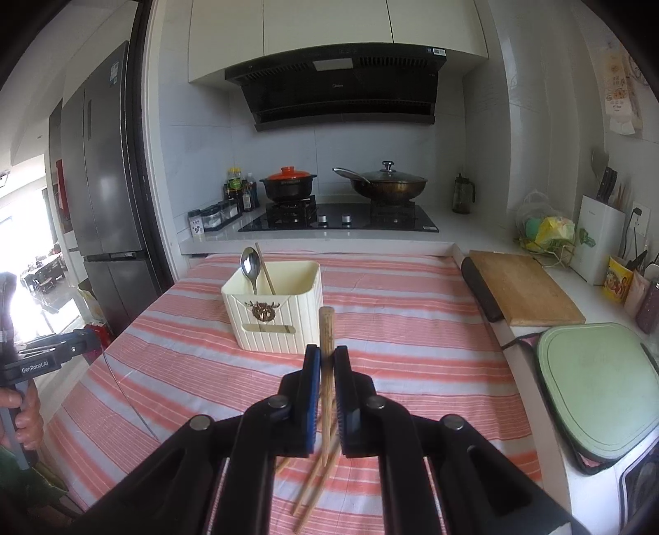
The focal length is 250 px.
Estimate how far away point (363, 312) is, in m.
0.530
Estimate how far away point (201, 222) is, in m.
0.938
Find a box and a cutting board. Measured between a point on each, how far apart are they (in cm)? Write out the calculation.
Box: at (266, 322), depth ≈ 40.9 cm
Cutting board: at (529, 298), depth ≈ 39.1 cm
Difference in the image plane ≈ 51.5 cm
Depth difference = 40.9 − 39.1 = 1.8 cm
Total distance = √(difference in the image plane² + depth difference²) = √(51.5² + 1.8²) = 51.5 cm
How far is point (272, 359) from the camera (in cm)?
43.0
